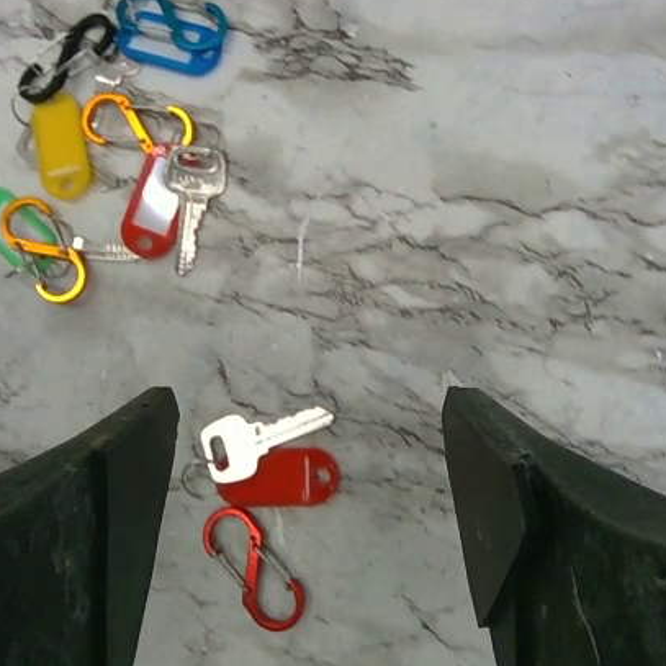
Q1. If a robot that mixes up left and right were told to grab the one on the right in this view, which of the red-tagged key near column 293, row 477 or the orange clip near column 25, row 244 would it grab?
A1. the orange clip

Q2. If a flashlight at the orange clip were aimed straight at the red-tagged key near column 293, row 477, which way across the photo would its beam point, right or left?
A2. right

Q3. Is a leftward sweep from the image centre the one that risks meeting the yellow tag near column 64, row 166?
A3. yes

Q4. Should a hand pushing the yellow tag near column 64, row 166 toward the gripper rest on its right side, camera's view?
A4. no

